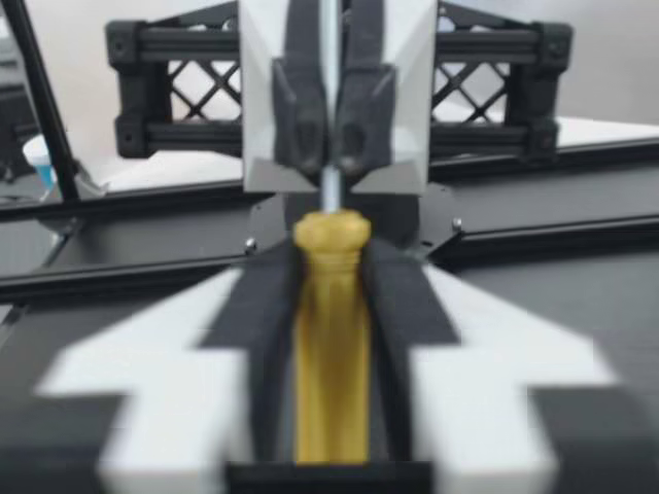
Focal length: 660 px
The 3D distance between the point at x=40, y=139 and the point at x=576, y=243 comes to 85.7 centimeters.
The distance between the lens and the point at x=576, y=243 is 61.1 centimeters.
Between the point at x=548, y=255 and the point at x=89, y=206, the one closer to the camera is the point at x=548, y=255.
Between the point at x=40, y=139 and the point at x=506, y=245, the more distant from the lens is the point at x=40, y=139.
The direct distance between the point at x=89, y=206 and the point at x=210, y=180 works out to 14.2 centimeters.
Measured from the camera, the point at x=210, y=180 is 77.8 centimeters away.
